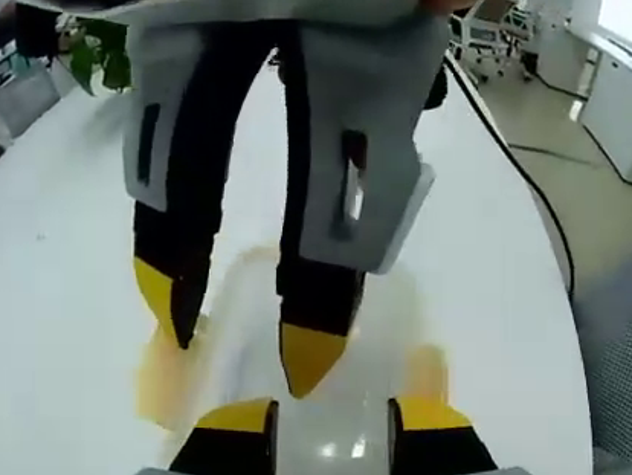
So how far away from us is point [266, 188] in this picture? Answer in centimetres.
Around 34.0cm

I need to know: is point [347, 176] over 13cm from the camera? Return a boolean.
False

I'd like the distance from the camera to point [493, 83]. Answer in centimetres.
Around 246.2cm

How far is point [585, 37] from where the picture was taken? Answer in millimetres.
Around 1836mm

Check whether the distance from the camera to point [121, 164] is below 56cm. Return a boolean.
True

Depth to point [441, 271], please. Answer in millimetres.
Around 254mm

